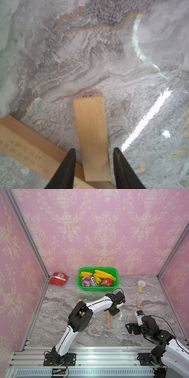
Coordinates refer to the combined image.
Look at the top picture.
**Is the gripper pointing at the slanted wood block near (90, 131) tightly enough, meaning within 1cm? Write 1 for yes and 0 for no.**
0

